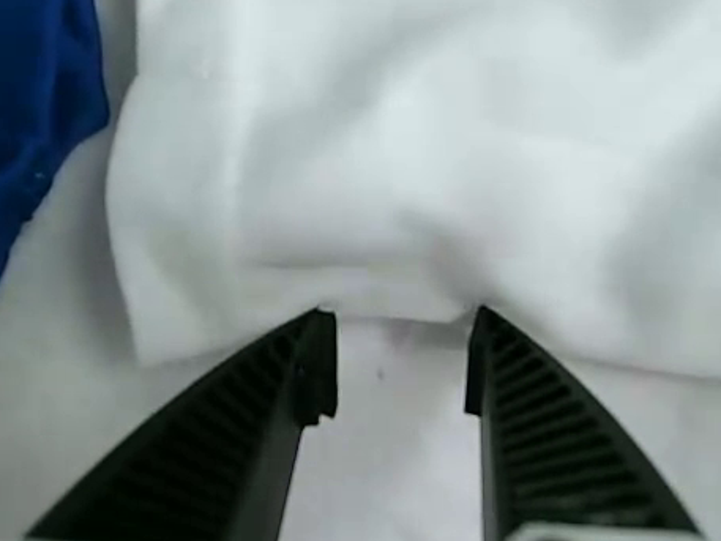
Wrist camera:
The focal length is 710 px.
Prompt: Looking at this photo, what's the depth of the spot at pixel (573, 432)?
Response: Maybe 10.9cm.

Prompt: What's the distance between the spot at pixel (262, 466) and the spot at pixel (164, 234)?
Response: They're about 5.3cm apart.

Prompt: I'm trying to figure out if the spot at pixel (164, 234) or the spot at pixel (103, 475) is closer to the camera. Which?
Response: The spot at pixel (103, 475) is closer to the camera.

